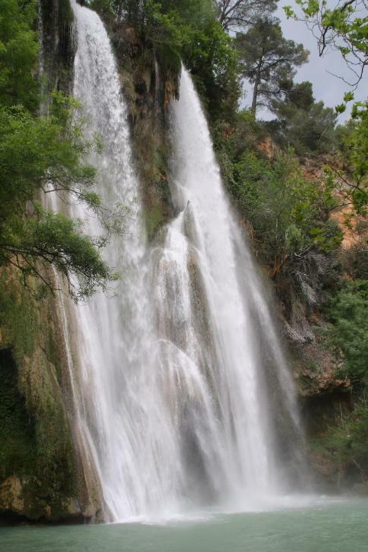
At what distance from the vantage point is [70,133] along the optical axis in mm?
8273

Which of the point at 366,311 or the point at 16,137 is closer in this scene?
the point at 16,137

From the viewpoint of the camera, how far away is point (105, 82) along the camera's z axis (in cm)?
2002

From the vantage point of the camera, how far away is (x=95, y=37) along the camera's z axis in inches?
804

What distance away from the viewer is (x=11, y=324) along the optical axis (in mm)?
11258

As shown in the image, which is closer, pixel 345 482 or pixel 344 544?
pixel 344 544

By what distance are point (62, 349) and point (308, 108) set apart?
2832cm

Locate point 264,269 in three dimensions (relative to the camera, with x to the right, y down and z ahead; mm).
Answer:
(3325, -243, 22246)

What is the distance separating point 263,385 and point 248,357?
1077mm

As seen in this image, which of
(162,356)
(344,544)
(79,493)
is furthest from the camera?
(162,356)

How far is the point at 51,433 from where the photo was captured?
1063 cm

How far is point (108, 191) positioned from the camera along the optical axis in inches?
746

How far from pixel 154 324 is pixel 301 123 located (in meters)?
20.3

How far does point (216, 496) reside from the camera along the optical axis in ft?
46.0

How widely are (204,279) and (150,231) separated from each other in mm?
2789

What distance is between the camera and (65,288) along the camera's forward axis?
13.8 meters

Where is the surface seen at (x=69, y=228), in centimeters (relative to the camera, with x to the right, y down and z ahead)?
(-149, -62, 697)

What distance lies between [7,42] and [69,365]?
6.86 metres

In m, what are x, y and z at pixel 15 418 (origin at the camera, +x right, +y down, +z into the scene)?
(-3.49, 2.96, 10.85)

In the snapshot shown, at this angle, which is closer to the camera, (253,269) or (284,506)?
(284,506)

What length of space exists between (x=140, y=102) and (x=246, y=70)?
15.0m

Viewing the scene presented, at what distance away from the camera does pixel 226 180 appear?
24.0m

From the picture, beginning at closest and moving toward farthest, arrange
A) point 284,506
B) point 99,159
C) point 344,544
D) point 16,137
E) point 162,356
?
point 16,137, point 344,544, point 284,506, point 162,356, point 99,159
